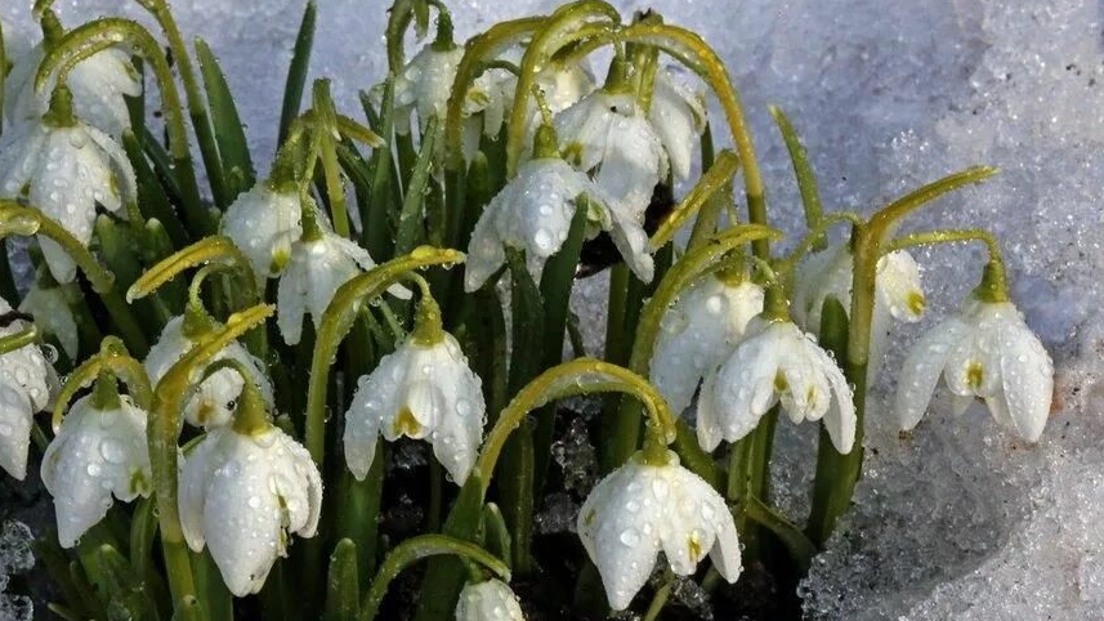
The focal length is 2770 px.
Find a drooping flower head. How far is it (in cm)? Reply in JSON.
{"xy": [247, 496], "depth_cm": 33.3}
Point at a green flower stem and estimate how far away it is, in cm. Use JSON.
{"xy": [859, 340], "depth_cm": 37.4}
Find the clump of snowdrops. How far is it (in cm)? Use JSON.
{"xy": [354, 334], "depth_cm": 37.8}
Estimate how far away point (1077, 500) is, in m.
0.392
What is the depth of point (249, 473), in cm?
33.2
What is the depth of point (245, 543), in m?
0.335
